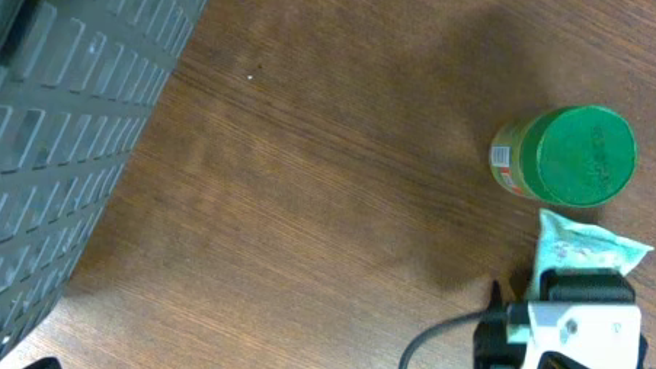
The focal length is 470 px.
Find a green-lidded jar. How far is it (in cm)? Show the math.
Location: (566, 153)
Edges: (564, 108), (564, 205)
Size in pixels = 205 − 108 = 97 px
Real size ≈ 6.3 cm
Distance from the camera = focal length × real size / size in pixels = 470 × 6.3 / 97 = 30.5 cm
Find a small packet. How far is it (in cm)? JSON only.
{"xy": [579, 247], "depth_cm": 35.3}
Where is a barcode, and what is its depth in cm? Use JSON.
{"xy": [501, 150], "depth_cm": 36.0}
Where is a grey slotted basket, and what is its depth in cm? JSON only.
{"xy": [22, 138], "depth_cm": 18.3}
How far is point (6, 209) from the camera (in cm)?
20.2
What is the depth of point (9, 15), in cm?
13.1
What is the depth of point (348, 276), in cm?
40.1
